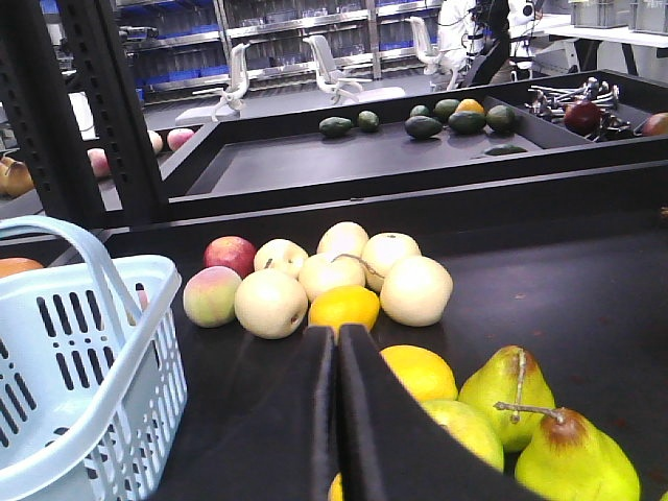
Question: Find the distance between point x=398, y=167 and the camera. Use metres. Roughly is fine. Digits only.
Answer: 1.15

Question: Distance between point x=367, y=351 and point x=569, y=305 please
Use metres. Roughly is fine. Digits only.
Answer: 0.56

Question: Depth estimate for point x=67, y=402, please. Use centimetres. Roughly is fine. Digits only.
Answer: 55

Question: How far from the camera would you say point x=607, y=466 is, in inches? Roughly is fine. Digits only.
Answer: 13

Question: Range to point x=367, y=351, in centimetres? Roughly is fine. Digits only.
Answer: 10

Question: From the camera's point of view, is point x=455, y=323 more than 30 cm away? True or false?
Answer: true

